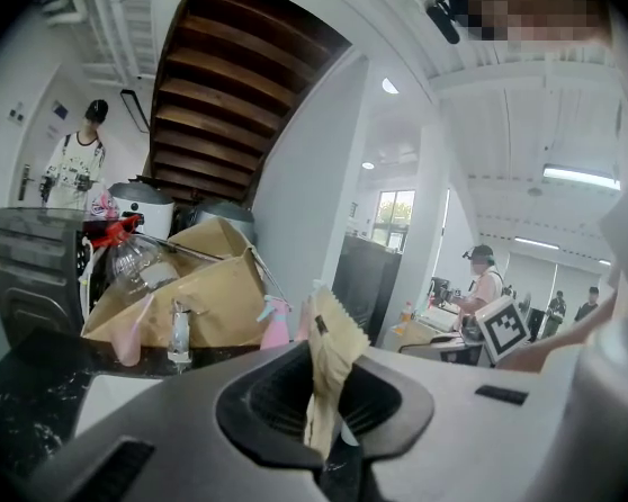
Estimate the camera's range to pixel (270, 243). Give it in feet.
5 feet.
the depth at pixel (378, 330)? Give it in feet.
5 feet.
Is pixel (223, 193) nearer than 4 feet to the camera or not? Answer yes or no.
No.
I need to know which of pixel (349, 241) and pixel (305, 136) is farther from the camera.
Pixel (305, 136).
